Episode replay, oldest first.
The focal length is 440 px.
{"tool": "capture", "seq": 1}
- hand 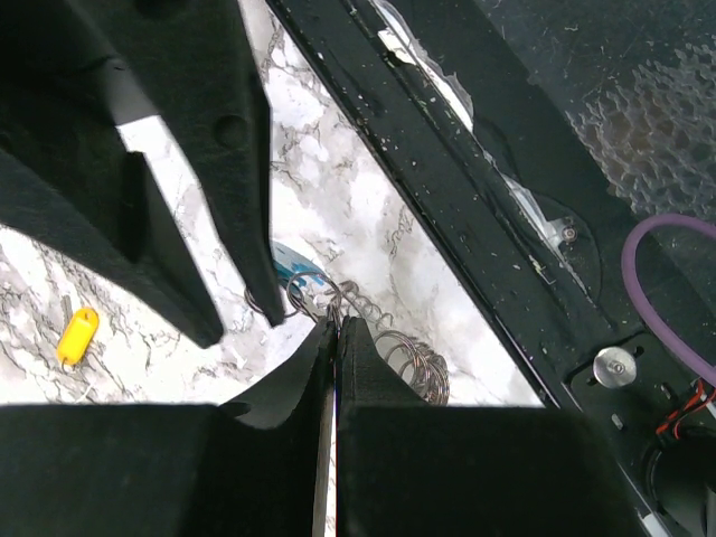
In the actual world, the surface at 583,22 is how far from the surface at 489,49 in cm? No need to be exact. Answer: About 7 centimeters.
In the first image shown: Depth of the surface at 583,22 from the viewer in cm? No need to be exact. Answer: About 33 centimeters.
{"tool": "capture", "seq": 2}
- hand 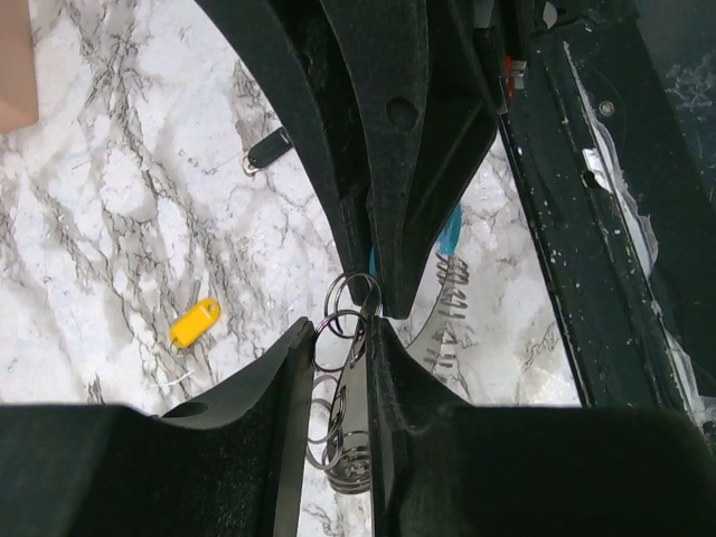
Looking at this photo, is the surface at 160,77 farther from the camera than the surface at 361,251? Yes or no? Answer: Yes.
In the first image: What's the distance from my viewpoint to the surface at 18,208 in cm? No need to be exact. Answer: About 9 centimeters.
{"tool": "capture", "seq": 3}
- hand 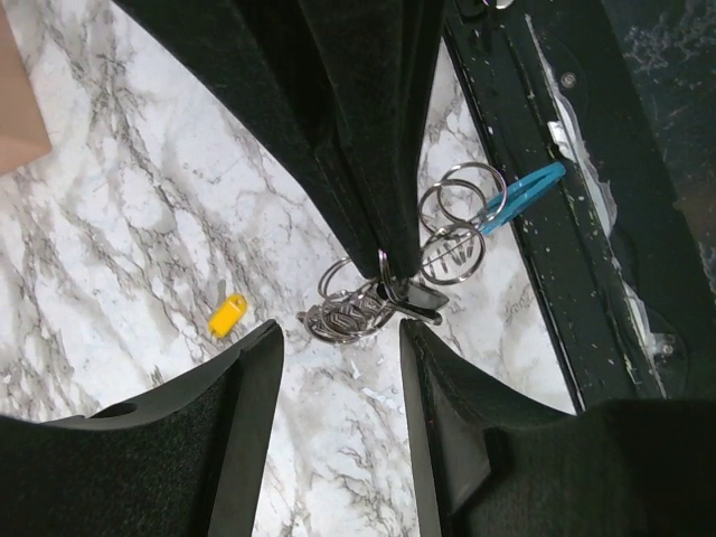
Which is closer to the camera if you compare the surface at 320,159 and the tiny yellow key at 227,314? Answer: The surface at 320,159.
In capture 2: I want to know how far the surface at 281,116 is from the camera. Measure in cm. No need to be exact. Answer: About 12 centimeters.
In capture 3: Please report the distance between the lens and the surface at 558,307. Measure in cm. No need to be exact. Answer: About 38 centimeters.
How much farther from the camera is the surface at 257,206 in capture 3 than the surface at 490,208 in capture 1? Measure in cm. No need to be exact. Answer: 9 centimeters.
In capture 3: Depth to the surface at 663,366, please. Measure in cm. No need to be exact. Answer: About 37 centimeters.
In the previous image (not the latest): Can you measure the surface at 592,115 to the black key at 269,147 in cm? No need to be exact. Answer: About 27 centimeters.
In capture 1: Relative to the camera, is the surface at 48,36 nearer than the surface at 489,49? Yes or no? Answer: Yes.
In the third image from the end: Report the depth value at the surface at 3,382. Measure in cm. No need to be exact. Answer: About 36 centimeters.
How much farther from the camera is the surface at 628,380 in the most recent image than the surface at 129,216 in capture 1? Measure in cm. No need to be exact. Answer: 26 centimeters.
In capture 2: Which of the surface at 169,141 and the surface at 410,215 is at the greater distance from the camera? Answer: The surface at 169,141.
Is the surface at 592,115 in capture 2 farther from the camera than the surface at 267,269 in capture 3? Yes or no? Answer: No.
